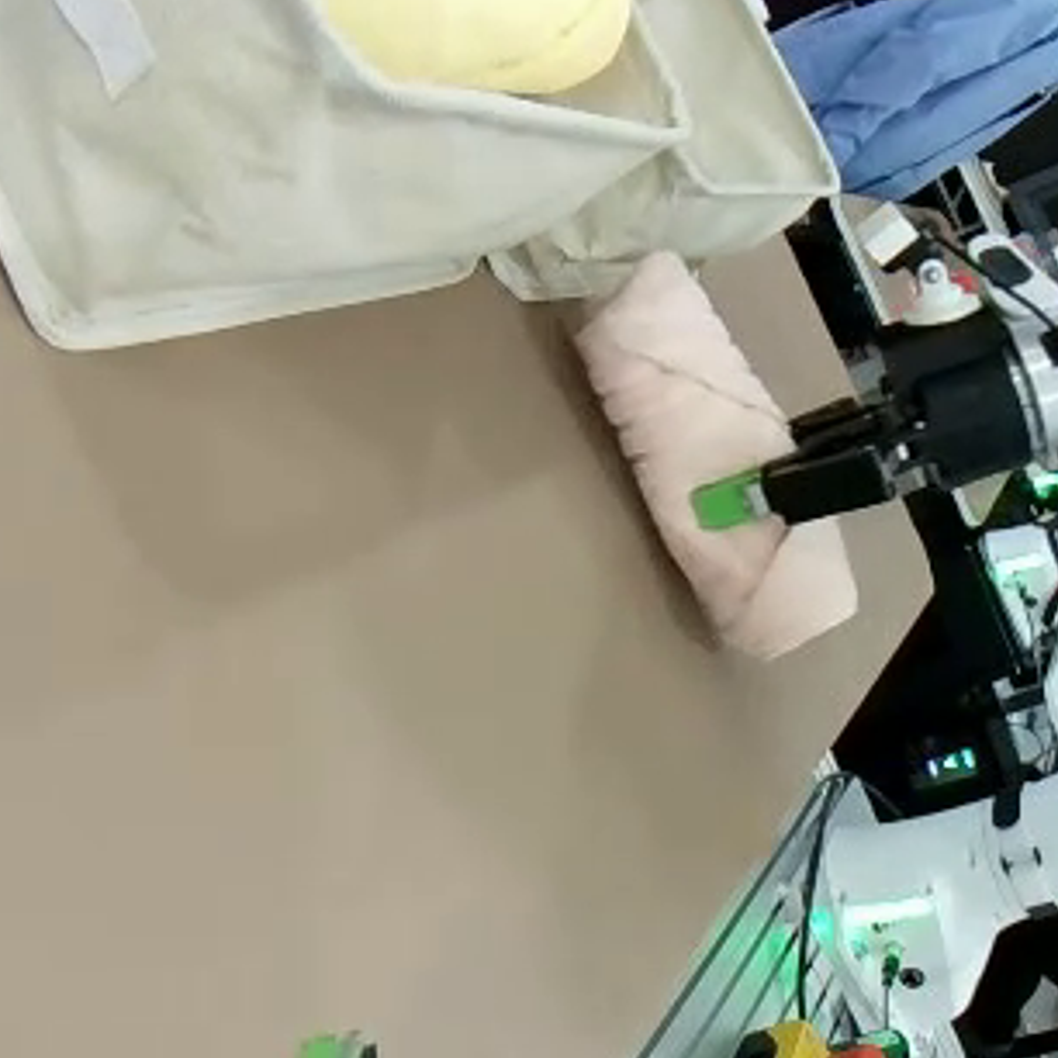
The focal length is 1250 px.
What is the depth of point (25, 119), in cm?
30.7
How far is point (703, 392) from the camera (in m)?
0.618
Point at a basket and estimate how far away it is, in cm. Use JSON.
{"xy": [202, 153], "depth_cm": 30.3}
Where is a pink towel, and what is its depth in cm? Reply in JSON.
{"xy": [710, 451], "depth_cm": 62.4}
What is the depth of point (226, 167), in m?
0.305
